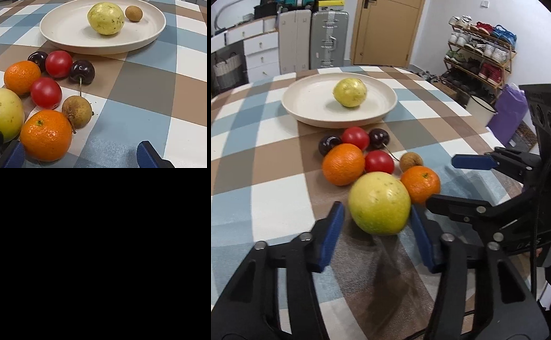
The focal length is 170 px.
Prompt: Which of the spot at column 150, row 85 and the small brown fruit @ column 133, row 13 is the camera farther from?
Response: The small brown fruit @ column 133, row 13.

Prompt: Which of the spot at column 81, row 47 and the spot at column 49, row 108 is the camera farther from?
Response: The spot at column 81, row 47.

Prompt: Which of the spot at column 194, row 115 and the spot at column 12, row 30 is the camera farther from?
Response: The spot at column 12, row 30.

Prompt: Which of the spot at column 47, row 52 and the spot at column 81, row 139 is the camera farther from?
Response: The spot at column 47, row 52.

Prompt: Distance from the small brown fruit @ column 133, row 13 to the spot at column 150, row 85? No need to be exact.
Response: 0.14 metres.

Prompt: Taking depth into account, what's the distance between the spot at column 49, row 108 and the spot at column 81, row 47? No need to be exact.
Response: 0.08 metres.

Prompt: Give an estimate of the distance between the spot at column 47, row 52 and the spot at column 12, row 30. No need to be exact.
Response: 0.15 metres.

